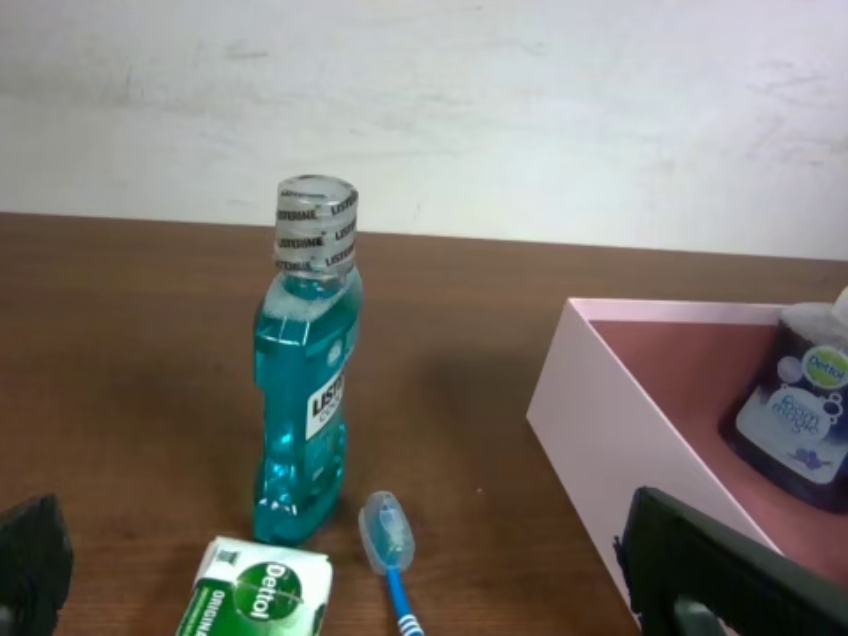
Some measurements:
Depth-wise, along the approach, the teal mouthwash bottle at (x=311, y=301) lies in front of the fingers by 133 millimeters.
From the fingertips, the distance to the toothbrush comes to 193 millimeters.
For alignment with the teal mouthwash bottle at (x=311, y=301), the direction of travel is left.
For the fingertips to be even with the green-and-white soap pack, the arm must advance 87 millimeters.
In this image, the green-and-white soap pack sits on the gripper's left.
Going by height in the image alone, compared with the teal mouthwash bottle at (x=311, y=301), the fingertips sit lower.
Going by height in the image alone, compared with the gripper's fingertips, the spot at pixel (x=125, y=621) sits lower.
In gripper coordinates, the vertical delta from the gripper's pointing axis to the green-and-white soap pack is 126 millimeters down.
